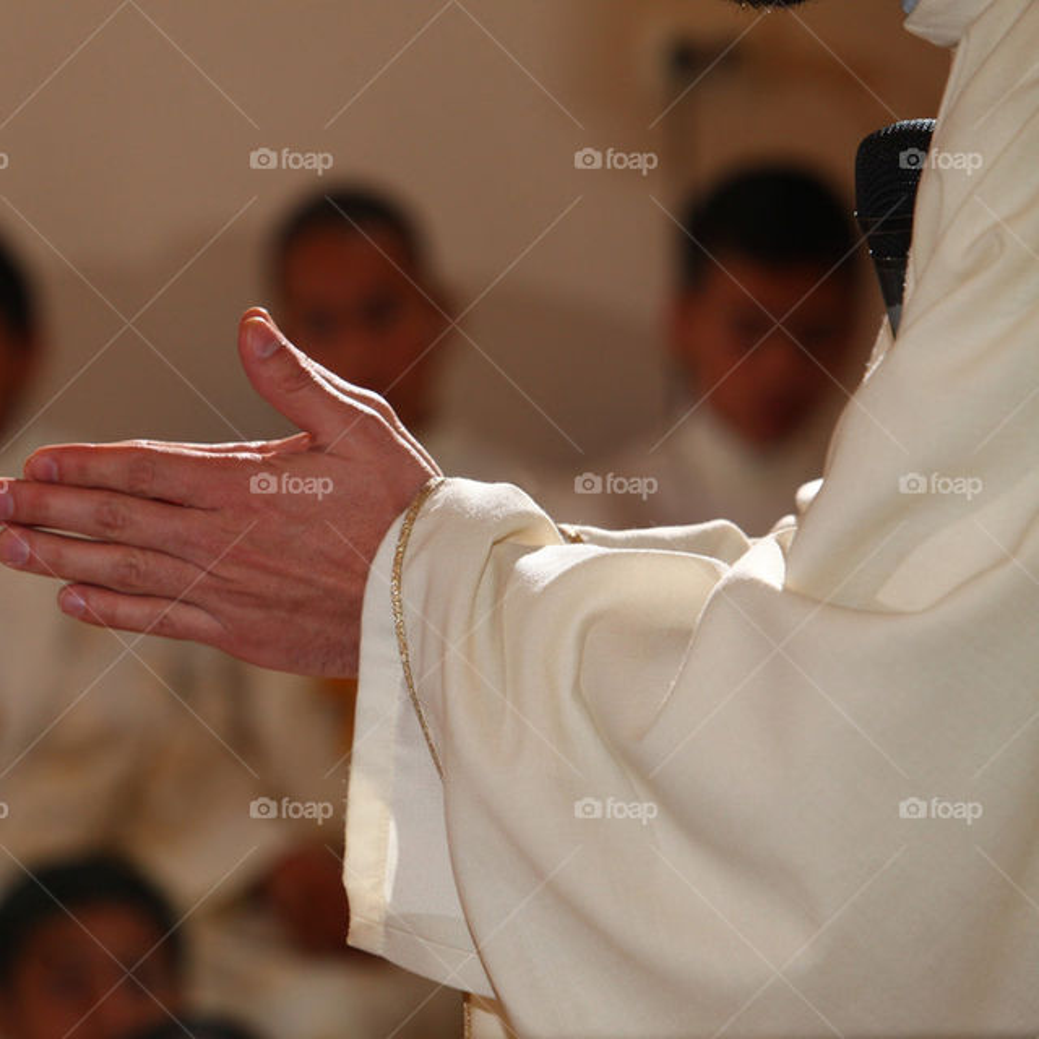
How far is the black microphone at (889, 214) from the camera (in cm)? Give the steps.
Edges: (928, 118), (891, 331)
Real size parallel to the image plane ~ 12.6 cm
Size in the image = sqrt((928 - 891)**2 + (331 - 118)**2) = 216 px
Focal length ~ 2770 px
Depth = focal length * real size / size in the image = 2770 * 12.6 / 216 = 161.6 cm
